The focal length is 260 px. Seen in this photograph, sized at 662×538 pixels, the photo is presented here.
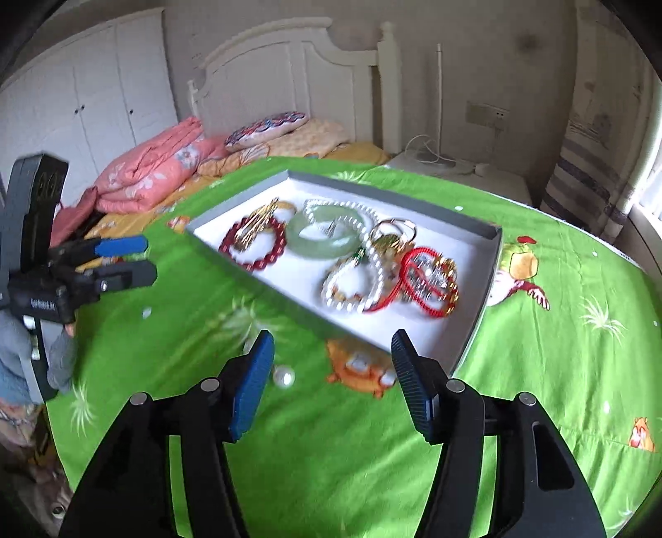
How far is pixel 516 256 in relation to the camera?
216 millimetres

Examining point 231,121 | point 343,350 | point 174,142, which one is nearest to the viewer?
point 343,350

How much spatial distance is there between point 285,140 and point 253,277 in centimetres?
84.4

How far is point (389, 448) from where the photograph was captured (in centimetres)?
11.6

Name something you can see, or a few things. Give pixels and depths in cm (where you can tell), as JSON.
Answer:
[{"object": "pink quilt", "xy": [153, 166], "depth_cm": 81.5}, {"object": "jade bangle", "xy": [323, 238]}, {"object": "loose pearl earring", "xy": [284, 375], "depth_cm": 14.6}]

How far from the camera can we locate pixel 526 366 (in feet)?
0.440

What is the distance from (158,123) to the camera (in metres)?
1.526

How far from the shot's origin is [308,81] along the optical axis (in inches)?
36.51

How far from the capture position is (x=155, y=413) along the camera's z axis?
0.188 feet

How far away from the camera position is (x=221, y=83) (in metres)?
1.156

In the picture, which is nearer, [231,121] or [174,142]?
[174,142]

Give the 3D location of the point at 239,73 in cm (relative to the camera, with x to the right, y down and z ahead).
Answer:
(-53.6, -114.5, 105.2)

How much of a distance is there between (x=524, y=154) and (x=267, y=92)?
1246 mm

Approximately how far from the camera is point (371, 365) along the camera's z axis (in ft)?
0.504

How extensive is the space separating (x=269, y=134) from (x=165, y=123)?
1.622 meters

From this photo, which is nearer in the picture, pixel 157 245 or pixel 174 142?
pixel 157 245

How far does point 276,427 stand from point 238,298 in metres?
0.117

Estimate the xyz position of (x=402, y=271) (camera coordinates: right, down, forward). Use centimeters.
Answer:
(5.1, -0.2, 18.3)
